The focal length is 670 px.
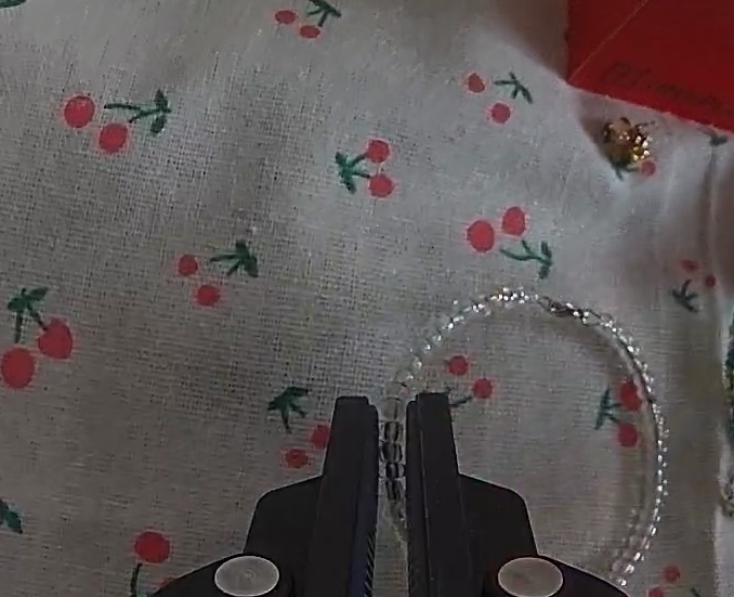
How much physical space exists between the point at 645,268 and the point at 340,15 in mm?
82

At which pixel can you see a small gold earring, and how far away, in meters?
[627,143], 0.162 meters

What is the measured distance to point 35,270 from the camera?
0.132 m

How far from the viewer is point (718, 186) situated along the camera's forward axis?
16.8 cm

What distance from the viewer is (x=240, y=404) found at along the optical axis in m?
0.136

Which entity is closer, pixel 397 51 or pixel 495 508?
pixel 495 508

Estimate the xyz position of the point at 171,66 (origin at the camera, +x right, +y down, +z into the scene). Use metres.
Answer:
(-0.038, -0.043, 0.143)

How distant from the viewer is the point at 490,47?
0.159 m

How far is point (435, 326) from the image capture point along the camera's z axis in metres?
0.147

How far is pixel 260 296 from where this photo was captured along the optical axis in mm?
140

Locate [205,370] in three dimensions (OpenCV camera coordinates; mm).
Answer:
(-28, 13, 136)

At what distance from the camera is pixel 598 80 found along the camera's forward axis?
0.162 meters

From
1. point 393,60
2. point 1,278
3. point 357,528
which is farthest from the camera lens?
point 393,60

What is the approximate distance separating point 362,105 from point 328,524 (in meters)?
0.086

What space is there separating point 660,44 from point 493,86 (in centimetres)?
3.6

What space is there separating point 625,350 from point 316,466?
0.215ft

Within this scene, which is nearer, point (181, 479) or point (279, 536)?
point (279, 536)

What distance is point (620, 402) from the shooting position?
0.498 feet

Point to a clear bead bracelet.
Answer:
(618, 349)
